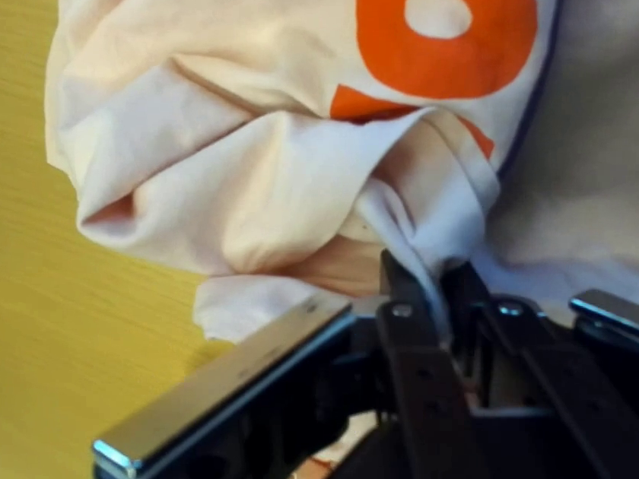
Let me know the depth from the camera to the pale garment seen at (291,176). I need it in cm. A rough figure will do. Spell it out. seventeen centimetres
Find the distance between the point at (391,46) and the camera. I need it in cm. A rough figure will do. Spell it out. sixteen centimetres
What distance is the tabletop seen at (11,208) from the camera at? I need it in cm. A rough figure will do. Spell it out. thirty centimetres
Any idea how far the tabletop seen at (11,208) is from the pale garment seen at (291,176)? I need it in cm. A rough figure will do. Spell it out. twenty centimetres
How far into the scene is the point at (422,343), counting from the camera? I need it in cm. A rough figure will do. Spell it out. twelve centimetres
